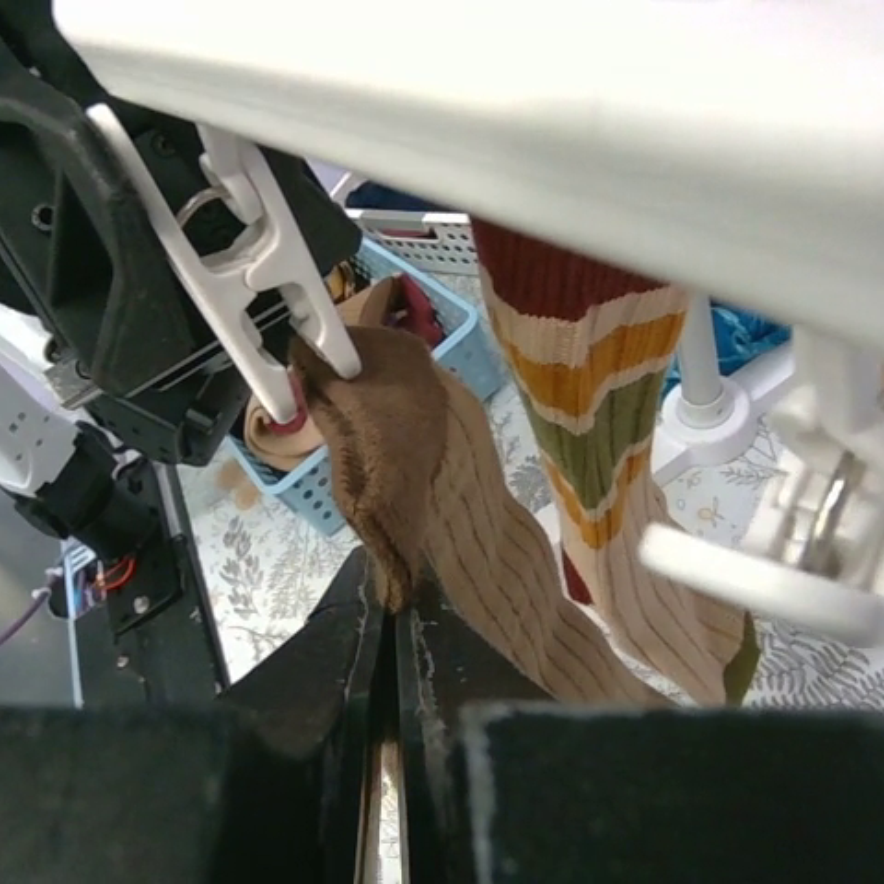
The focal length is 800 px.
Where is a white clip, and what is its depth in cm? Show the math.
Position in the image: (267, 262)
Edge pixels: (175, 272), (290, 208)
Apparent size = sqrt((290 - 175)^2 + (272 - 208)^2) = 132 px
True size ≈ 2.0 cm
Distance from the camera = focal length * true size / apparent size = 800 * 2.0 / 132 = 12.1 cm
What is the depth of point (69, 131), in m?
0.11
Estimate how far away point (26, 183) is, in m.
0.17
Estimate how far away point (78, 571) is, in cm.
75.9
